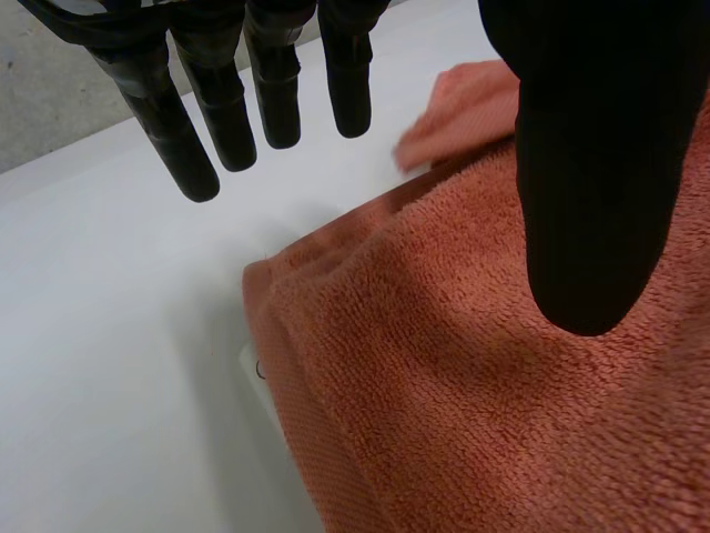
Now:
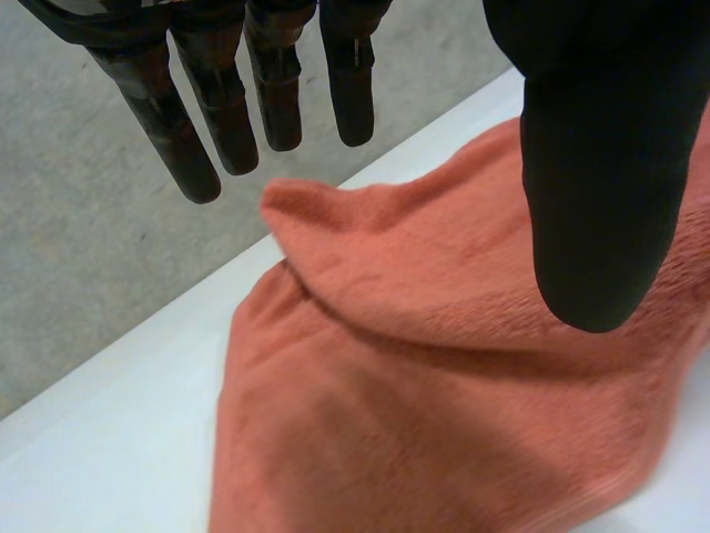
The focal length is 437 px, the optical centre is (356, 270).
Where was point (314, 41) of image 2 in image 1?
out of view
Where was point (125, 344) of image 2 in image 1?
out of view
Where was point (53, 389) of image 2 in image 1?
out of view
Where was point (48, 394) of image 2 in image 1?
out of view
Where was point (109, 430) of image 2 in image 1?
out of view
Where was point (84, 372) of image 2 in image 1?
out of view
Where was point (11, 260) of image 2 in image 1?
out of view
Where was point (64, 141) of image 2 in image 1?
out of view
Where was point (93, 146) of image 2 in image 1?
out of view
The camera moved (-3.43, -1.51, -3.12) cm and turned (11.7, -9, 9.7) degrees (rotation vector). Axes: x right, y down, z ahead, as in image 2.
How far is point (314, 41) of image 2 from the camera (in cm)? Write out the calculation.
Match in image 1: out of view, so can't triangulate
Depth by eye ≈ 68.5 cm
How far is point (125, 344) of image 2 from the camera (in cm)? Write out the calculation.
Match in image 1: out of view, so can't triangulate
Depth by eye ≈ 57.4 cm
